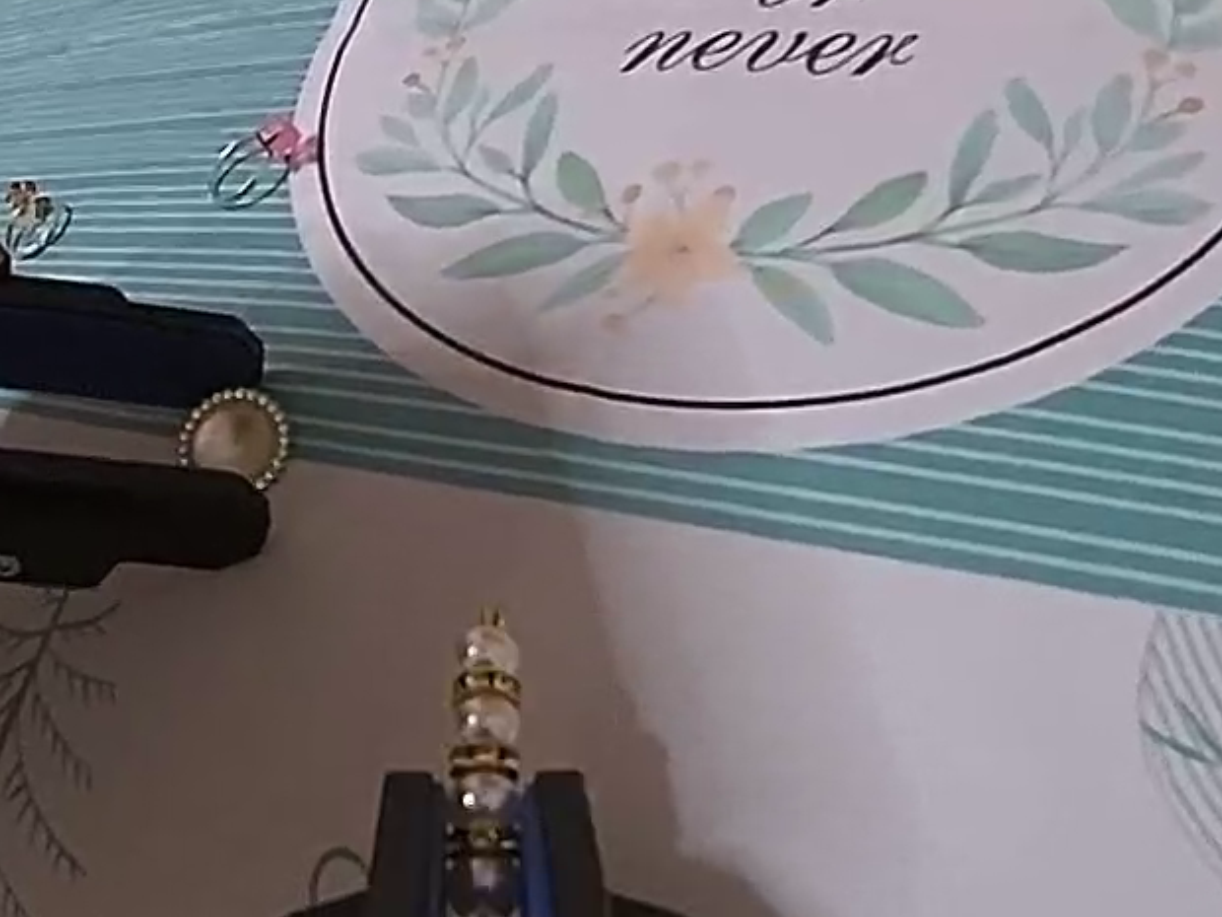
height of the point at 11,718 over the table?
around 0.0 cm

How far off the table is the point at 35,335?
around 3.2 cm

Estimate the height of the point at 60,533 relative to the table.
around 2.9 cm

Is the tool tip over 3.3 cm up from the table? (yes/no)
no

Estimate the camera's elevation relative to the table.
around 13.7 cm

